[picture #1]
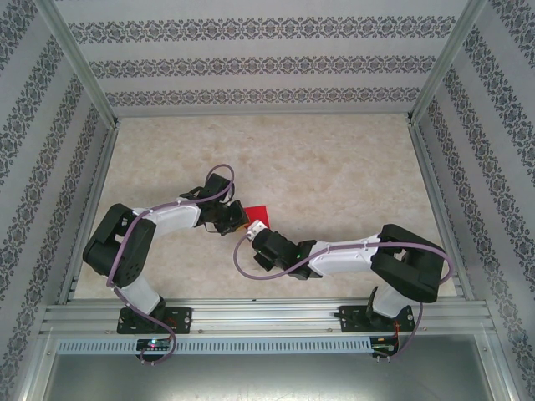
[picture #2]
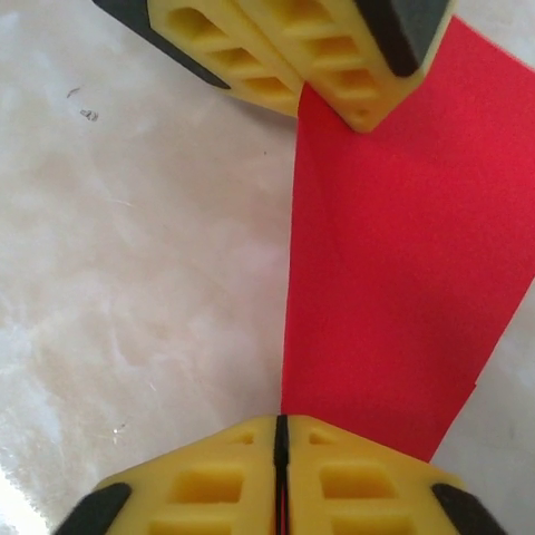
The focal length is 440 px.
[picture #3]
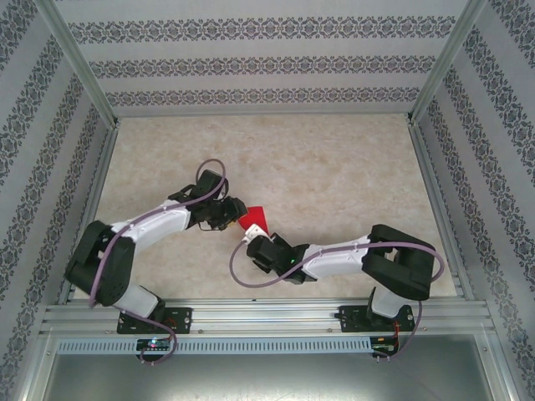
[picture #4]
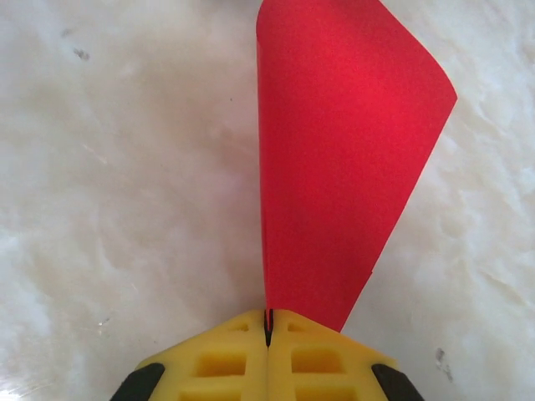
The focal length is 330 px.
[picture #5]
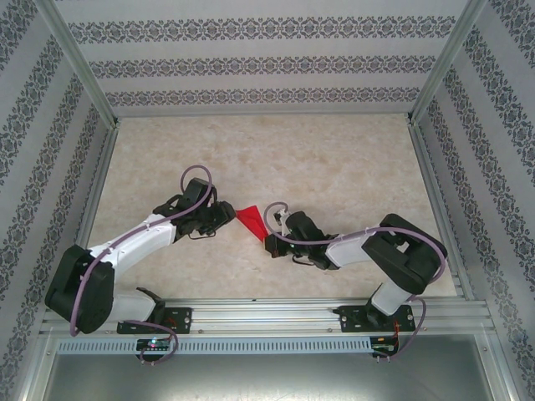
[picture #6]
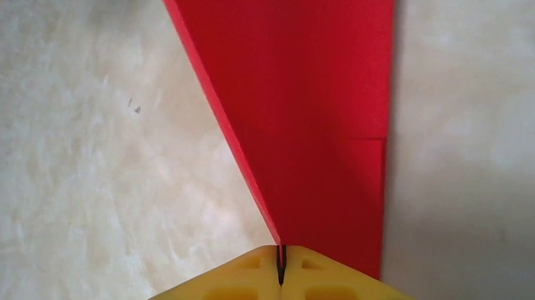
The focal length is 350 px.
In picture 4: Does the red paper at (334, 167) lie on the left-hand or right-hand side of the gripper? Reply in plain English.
Pretty sure it's right.
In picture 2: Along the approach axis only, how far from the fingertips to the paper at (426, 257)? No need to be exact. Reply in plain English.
About 0.05 metres along the axis.
